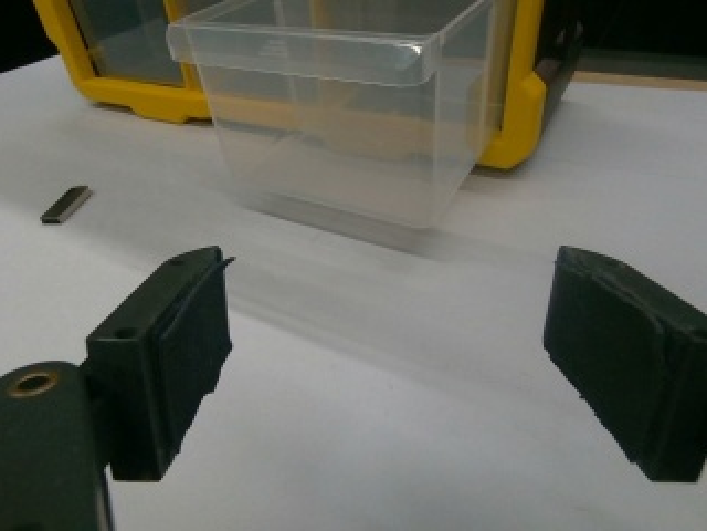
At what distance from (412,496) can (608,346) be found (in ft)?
0.273

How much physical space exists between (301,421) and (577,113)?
306mm

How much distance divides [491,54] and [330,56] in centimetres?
9.0

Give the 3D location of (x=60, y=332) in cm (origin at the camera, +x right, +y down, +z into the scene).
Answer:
(-12.5, 2.9, 20.2)

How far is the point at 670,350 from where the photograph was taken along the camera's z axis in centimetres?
7.1

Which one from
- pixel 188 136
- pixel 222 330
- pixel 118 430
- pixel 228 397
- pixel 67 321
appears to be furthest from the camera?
pixel 188 136

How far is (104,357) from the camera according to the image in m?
0.066

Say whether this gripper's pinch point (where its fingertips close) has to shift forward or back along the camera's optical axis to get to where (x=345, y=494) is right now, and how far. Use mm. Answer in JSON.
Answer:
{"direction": "forward", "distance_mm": 30}

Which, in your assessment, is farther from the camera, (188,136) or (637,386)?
(188,136)

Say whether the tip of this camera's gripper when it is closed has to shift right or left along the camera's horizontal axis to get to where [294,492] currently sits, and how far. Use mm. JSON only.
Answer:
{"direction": "left", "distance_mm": 25}

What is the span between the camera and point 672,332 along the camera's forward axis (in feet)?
0.231

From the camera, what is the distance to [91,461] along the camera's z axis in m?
0.052

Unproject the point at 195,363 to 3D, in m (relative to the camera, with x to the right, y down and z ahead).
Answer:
(-0.028, 0.017, 0.084)

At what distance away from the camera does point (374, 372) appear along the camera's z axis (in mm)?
177

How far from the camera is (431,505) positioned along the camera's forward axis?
0.138 m

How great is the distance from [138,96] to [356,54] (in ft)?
0.959

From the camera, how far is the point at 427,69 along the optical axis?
15.4 cm

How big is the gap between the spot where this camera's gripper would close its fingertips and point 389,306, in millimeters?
92

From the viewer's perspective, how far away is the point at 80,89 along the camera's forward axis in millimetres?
420

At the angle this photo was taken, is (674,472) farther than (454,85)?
No

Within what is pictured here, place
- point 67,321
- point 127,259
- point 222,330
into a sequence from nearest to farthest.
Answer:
point 222,330 → point 67,321 → point 127,259

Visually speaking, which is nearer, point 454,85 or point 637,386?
point 637,386

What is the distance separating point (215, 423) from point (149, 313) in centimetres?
10.3

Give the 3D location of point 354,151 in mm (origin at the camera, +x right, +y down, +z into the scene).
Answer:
(0, -48, 201)

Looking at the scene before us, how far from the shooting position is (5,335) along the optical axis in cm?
20.2

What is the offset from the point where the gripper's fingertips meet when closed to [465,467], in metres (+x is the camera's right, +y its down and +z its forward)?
(0.026, 0.055, 0.034)
